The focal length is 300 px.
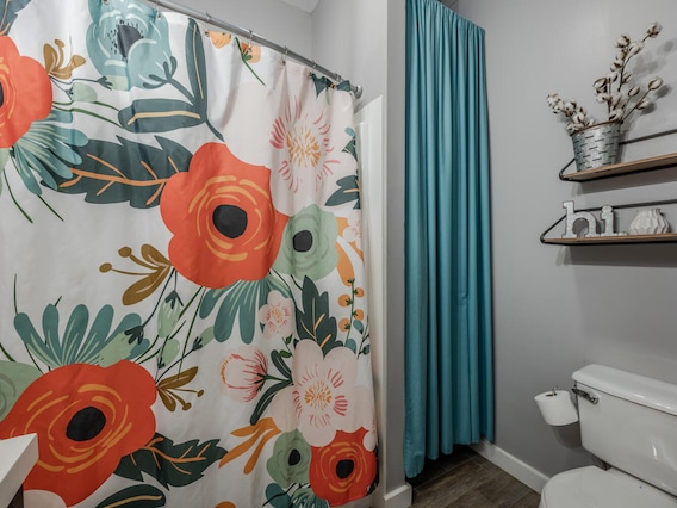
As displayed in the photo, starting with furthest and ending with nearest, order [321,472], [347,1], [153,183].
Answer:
[347,1] → [321,472] → [153,183]

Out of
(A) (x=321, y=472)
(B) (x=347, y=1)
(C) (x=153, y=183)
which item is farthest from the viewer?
(B) (x=347, y=1)

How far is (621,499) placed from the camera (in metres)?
0.89

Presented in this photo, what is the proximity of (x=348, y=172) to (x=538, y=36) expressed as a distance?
43.6 inches

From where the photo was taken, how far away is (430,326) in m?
1.36

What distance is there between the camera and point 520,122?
1.41 m

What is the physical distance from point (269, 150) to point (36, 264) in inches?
29.1

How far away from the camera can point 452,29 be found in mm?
1451

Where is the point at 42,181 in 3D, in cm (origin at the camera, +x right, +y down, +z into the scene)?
(-79, -19, 85)

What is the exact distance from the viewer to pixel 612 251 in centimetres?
111

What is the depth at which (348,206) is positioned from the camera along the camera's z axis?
124cm

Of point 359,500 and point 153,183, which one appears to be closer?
point 153,183

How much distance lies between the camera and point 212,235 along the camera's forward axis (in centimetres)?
102

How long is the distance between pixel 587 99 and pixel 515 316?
1000mm

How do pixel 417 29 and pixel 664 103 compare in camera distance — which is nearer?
pixel 664 103

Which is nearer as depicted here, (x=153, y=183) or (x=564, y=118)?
(x=153, y=183)

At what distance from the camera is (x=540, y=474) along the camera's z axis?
1.32m

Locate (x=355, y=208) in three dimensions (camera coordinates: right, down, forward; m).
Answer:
(0.08, -0.19, 1.24)

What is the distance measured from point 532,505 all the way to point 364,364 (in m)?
0.99

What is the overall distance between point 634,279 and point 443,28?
1385 mm

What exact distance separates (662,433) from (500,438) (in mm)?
750

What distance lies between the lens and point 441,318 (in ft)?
4.55

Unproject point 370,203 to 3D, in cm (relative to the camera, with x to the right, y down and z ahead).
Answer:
(15, -23, 132)
